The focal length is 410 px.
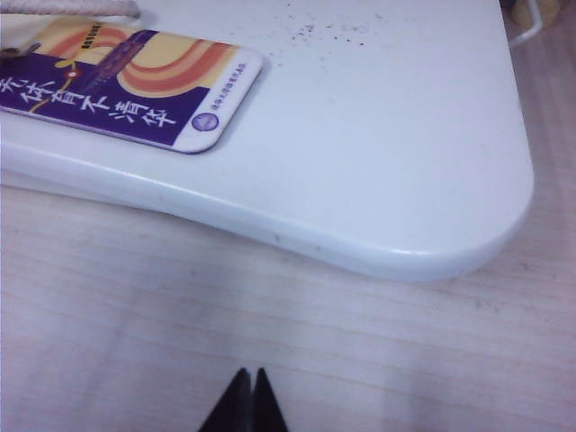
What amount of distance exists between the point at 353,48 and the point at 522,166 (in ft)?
0.31

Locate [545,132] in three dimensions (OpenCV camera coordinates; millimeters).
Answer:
(153, -50, 249)

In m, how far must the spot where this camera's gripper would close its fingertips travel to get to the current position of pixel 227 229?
0.06

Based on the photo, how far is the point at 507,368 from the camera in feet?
0.54

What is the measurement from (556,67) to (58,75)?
1.023 ft

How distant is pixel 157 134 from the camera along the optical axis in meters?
0.15

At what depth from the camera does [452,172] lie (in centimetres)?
14.9

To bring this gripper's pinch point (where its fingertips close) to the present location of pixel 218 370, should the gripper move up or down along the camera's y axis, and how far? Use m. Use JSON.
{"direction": "down", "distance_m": 0.025}

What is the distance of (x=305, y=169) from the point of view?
14.9 cm

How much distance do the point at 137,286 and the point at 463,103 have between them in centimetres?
16.3

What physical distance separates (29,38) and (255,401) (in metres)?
0.20

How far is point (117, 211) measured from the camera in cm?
21.0

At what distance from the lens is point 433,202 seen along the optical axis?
0.461 feet

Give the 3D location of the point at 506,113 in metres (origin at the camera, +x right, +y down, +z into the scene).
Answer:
(0.087, -0.041, 0.168)

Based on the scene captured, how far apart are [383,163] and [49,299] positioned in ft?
0.51

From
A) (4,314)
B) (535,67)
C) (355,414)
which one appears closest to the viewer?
(355,414)

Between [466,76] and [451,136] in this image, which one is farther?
[466,76]

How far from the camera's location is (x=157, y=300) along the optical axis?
0.594ft

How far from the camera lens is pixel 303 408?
0.15 metres

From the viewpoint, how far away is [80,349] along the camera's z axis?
0.17 meters

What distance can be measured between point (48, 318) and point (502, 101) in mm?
214

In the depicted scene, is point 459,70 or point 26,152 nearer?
point 26,152

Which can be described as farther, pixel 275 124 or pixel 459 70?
pixel 459 70

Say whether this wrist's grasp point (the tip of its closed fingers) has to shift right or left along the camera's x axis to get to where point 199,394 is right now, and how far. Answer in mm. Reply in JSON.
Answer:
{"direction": "left", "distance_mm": 27}

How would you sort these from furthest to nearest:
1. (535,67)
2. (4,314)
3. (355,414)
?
(535,67) > (4,314) > (355,414)

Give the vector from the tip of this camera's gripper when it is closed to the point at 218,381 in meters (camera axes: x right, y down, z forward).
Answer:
(-0.020, 0.028, 0.065)

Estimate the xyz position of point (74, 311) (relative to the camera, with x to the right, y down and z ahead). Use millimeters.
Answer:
(-95, 42, 178)
